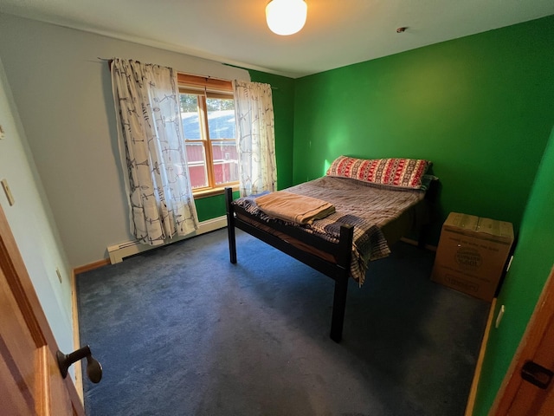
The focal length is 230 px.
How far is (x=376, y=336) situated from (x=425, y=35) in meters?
2.58

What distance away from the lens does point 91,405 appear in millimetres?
1182

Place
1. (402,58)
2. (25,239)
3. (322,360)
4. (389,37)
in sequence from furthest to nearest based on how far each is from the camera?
(402,58) > (389,37) > (322,360) > (25,239)

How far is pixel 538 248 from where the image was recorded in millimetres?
896

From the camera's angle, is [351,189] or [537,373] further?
[351,189]

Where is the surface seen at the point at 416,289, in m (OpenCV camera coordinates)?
(1.23, 0.71, 2.00)

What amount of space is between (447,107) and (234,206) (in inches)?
93.2

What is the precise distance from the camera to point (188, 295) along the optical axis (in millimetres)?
1946

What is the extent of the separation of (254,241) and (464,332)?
2.10m

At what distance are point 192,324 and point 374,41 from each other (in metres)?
2.94

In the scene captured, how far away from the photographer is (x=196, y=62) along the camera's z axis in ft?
8.48

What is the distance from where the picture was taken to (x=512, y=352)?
0.75 metres

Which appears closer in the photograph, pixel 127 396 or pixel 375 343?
pixel 127 396

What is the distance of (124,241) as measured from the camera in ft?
8.13

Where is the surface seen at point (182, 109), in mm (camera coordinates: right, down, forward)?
(-1147, -1189, 2732)

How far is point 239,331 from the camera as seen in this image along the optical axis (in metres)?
1.60

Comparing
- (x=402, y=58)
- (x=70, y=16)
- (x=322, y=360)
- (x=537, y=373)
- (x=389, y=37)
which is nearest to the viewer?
(x=537, y=373)

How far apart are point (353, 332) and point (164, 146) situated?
2.49 metres

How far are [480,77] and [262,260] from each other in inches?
107

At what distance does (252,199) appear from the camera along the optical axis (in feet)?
6.96

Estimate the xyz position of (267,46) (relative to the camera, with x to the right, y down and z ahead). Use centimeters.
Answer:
(-10, -164, 229)

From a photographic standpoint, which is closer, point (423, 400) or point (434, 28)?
point (423, 400)

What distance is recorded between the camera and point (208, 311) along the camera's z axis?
5.84 ft
